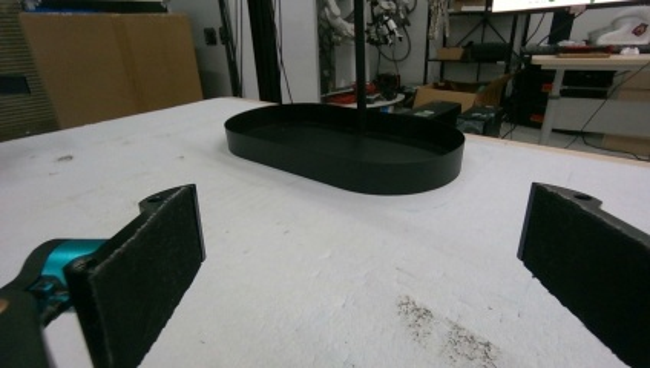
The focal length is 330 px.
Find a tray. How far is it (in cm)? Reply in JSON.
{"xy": [345, 144], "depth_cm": 40.6}
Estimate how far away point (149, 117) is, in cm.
60.9
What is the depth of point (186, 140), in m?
0.462
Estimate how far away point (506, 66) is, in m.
2.495
